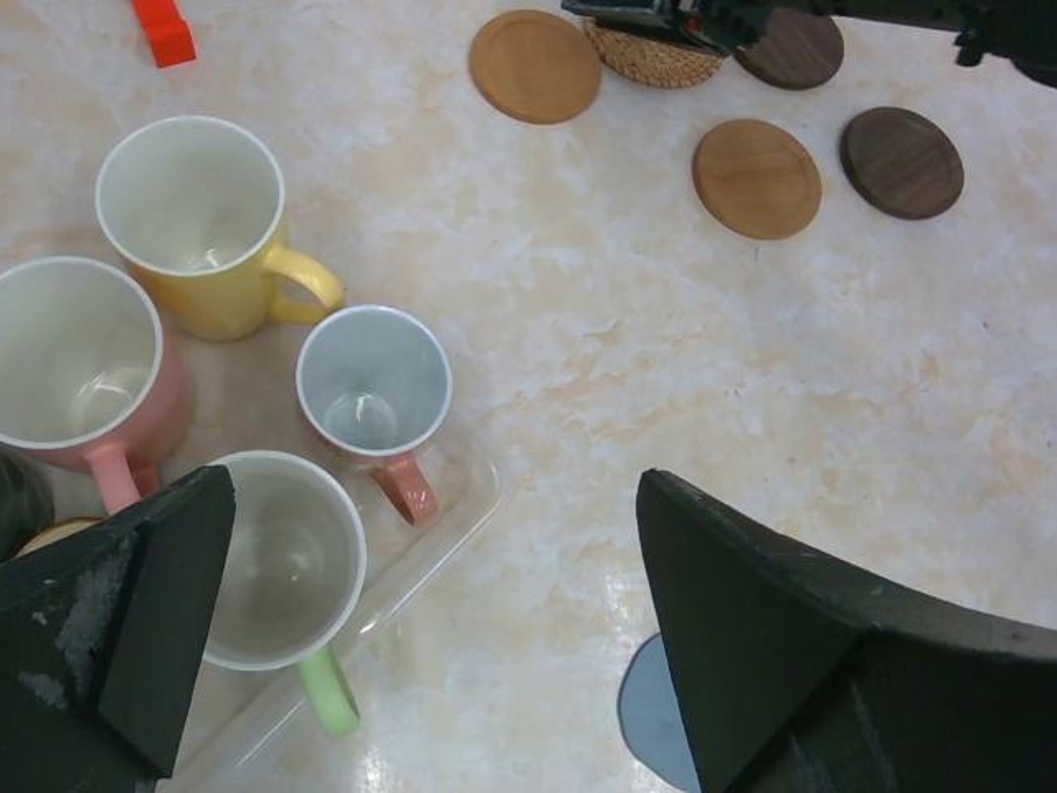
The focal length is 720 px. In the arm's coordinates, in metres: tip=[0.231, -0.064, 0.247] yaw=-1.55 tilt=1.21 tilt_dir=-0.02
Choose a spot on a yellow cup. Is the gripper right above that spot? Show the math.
Yellow cup: pixel (192, 189)
Going straight down, the gripper lands at: (372, 583)
Error right in the picture ≈ -0.099 m
Error up in the picture ≈ 0.185 m
Picture right, in the arm's axes = (cos(yaw), sin(yaw)) = (cos(-1.55), sin(-1.55)) = (0.021, -1.000)
Picture up, in the arm's axes = (-sin(yaw), cos(yaw)) = (1.000, 0.021)
Move = error right × picture right + error up × picture up = -0.099 × (0.021, -1.000) + 0.185 × (1.000, 0.021) = (0.183, 0.103) m
New position = tip + move = (0.231, -0.064) + (0.183, 0.103) = (0.414, 0.039) m
Distance to move = √(0.183² + 0.103²) = 0.210 m
Lined up (within 0.02 m)? 0.210 ≥ 0.02, so no
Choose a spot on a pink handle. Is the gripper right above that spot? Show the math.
Pink handle: pixel (405, 486)
Going straight down, the gripper lands at: (372, 583)
Error right in the picture ≈ 0.010 m
Error up in the picture ≈ 0.037 m
Picture right, in the arm's axes = (cos(yaw), sin(yaw)) = (cos(-1.55), sin(-1.55)) = (0.021, -1.000)
Picture up, in the arm's axes = (-sin(yaw), cos(yaw)) = (1.000, 0.021)
Move = error right × picture right + error up × picture up = 0.010 × (0.021, -1.000) + 0.037 × (1.000, 0.021) = (0.037, -0.009) m
New position = tip + move = (0.231, -0.064) + (0.037, -0.009) = (0.268, -0.073) m
Distance to move = √(0.037² + (-0.009)²) = 0.038 m
Lined up (within 0.02 m)? 0.038 ≥ 0.02, so no
